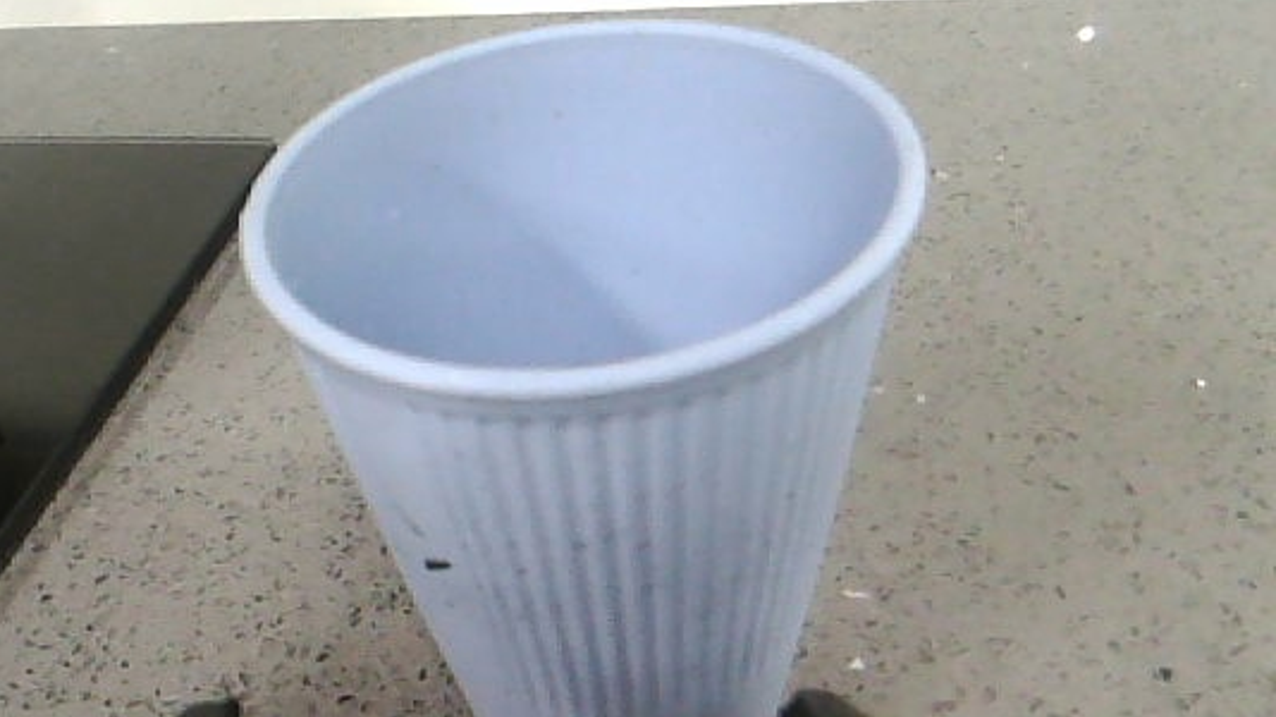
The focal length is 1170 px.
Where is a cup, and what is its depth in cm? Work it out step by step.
Location: (577, 264)
Endpoints: (453, 667), (635, 23)
Apparent span = sqrt((635 - 453)^2 + (667 - 23)^2) = 669 px
Real span ≈ 9.9 cm
Distance from the camera = focal length * real span / apparent span = 1170 * 9.9 / 669 = 17.3 cm
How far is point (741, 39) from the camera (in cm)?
16.5
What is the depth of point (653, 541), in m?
0.14
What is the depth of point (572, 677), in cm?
16.3
